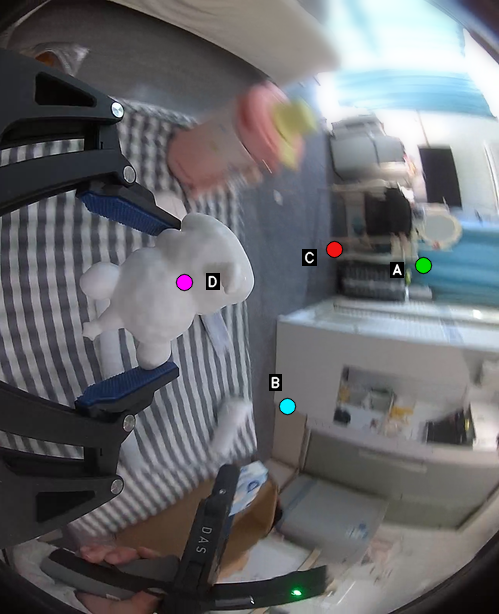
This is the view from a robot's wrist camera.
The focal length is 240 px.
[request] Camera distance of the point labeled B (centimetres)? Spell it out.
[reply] One hundred forty-five centimetres.
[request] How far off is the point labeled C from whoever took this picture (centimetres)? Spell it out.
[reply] Two hundred twelve centimetres.
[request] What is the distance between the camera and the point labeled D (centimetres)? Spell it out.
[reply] Nine centimetres.
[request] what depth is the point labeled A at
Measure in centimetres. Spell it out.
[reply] One hundred eighty-eight centimetres.
